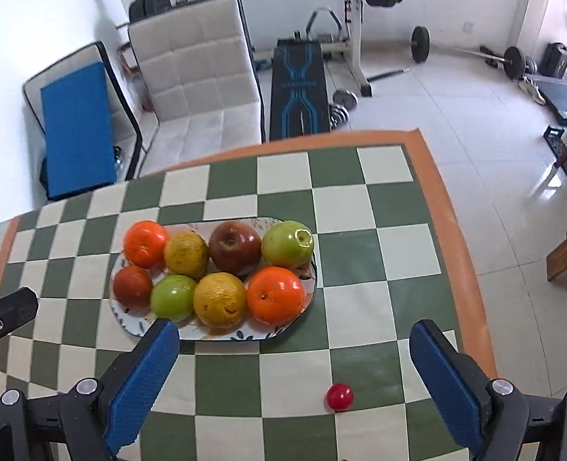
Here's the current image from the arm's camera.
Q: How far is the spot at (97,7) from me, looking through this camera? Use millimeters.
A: 1183 millimeters
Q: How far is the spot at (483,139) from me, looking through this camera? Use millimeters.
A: 1403 millimeters
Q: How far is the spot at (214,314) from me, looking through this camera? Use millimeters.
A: 302 millimeters
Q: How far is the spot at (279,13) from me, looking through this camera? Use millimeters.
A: 1645 millimeters
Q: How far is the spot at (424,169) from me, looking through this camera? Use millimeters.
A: 435 millimeters
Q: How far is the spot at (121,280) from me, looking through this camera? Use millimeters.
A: 331 millimeters
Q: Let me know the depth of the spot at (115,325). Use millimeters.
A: 364 millimeters
